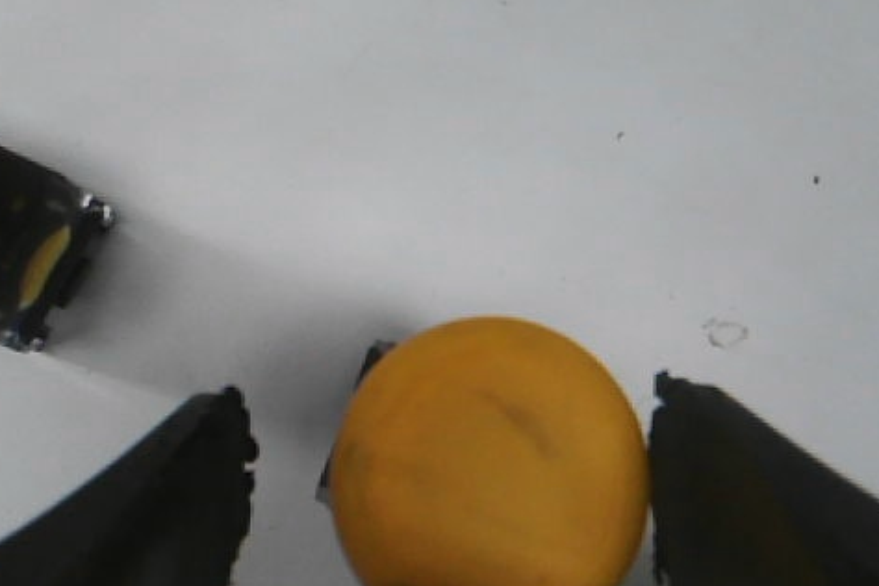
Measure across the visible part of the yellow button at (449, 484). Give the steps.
Physical size ≈ 3.8 cm
Opposite edges: (331, 484), (648, 484)
Size in pixels = 648 − 331 = 317 px
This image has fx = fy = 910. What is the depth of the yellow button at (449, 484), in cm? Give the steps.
Distance = focal length × physical size ÷ size in pixels = 910 × 3.8 ÷ 317 = 10.9 cm
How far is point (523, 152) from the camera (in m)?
0.19
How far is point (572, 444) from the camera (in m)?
0.11
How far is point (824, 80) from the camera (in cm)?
20.4
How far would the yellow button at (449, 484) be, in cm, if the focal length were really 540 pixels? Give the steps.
Distance = focal length × physical size ÷ size in pixels = 540 × 3.8 ÷ 317 = 6.5 cm
